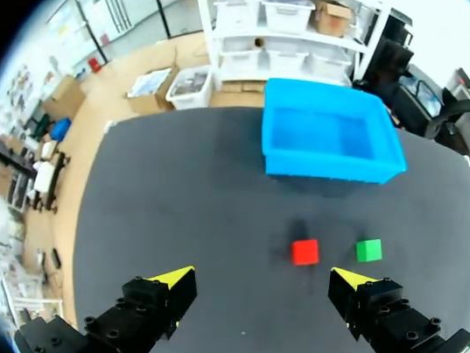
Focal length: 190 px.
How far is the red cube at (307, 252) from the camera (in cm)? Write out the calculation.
Physical size ≈ 3.5 cm
Opposite edges: (291, 252), (318, 252)
Apparent size = 318 - 291 = 27 px
Distance from the camera = focal length × physical size / apparent size = 190 × 3.5 / 27 = 24.6 cm
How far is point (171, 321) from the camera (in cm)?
6.9
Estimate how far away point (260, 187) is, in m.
0.284
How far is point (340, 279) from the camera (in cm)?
8.1
